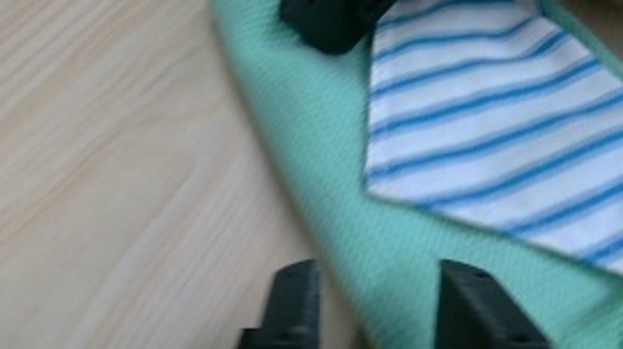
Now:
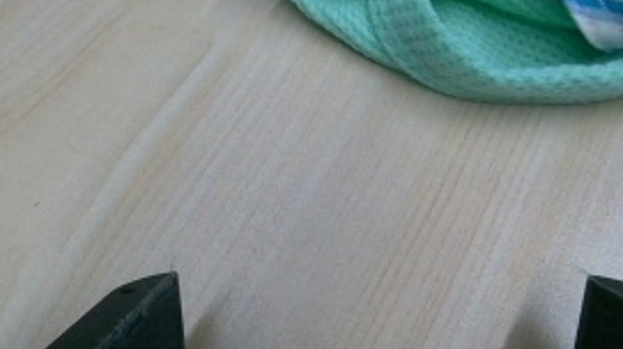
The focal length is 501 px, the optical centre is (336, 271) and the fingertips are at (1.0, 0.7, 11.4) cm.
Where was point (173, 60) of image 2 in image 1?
[158, 181]
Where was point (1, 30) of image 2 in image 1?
[1, 146]
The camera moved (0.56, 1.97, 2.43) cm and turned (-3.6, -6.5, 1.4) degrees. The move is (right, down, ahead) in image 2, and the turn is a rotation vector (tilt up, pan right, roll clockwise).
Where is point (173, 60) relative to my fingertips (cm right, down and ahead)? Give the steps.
Match in image 1: (158, 181)
Lens distortion: small
Corrected for the turn = (158, 181) rotated by (3.6, 6.5, -1.4) degrees = (216, 155)
Shift in y = 155 - 60 = 95 px
Pixels from centre = 155 - 271 = -116 px
Depth = (focal length * move down - pixels from centre * move ahead) / shift = (501 * 1.97 - (-116) * 2.43) / 95 = (986.97 - (-281.88)) / 95 = 1268.85 / 95 = 13.4 cm
Right of the camera = (x - centre x) * depth / focal length = (173 - 336) * 13.4 / 501 = -4.4 cm
Down from the camera = (y - centre y) * depth / focal length = (60 - 271) * 13.4 / 501 = -5.6 cm
From the fingertips = (right, down, depth) - fingertips = (-4.4, -5.6, 13.4) - (1.0, 0.7, 11.4) = (-5.4, -6.3, 2.0) cm
If I closed now, would that point be between the fingertips? no
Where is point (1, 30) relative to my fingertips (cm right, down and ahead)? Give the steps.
Match in image 1: (1, 146)
Lens distortion: small
Corrected for the turn = (1, 146) rotated by (3.6, 6.5, -1.4) degrees = (70, 129)
Shift in y = 129 - 30 = 99 px
Pixels from centre = 129 - 271 = -142 px
Depth = (focal length * move down - pixels from centre * move ahead) / shift = (501 * 1.97 - (-142) * 2.43) / 99 = (986.97 - (-345.06)) / 99 = 1332.03 / 99 = 13.5 cm
Right of the camera: about -9.2 cm
Down from the camera: about -6.5 cm
From the fingertips = (right, down, depth) - fingertips = (-9.2, -6.5, 13.5) - (1.0, 0.7, 11.4) = (-10.2, -7.2, 2.1) cm
If I closed now, would that point be between the fingertips? no
